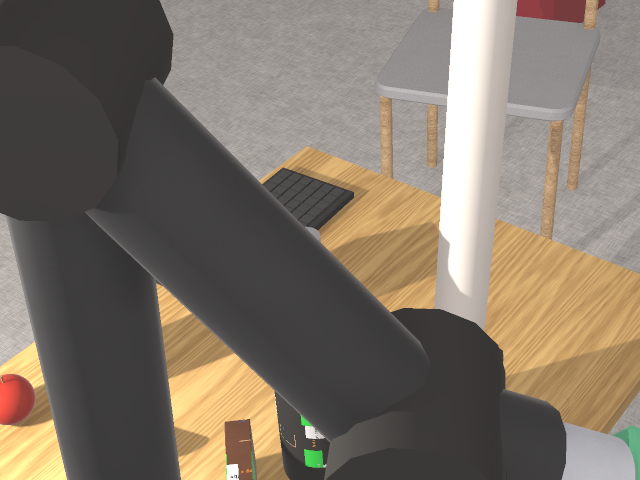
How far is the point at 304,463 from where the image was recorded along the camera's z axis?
109.0 cm

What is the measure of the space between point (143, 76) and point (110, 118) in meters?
0.047

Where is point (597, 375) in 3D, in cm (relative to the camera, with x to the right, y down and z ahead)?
(32.6, 15.9, 122.6)

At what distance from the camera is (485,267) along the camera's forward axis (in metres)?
1.005

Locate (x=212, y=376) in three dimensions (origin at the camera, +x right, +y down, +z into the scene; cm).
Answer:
(-13.0, 16.5, 126.1)

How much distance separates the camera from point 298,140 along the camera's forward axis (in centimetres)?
299.3

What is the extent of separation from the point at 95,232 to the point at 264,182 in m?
1.047

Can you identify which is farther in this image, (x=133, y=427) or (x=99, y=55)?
(x=133, y=427)

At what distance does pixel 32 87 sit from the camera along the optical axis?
17.47 inches

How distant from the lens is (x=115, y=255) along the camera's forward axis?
20.97 inches

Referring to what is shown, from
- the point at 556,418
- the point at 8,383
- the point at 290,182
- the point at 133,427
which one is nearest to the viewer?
the point at 556,418

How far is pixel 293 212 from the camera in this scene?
1.490 metres

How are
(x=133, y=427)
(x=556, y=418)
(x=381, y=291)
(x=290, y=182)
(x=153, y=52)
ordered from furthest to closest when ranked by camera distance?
(x=290, y=182) > (x=381, y=291) > (x=133, y=427) > (x=556, y=418) > (x=153, y=52)

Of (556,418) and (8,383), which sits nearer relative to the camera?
(556,418)

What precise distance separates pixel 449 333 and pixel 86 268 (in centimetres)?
19.4

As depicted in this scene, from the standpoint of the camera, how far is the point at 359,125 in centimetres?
303.9

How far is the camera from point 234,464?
1.059 m

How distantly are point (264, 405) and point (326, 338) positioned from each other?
0.729 meters

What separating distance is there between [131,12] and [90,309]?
0.511ft

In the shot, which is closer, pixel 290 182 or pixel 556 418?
pixel 556 418

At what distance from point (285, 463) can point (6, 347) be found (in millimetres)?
1416

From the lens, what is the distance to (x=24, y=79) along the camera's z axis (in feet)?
1.449

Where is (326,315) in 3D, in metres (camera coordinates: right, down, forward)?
(0.003, 0.037, 0.508)
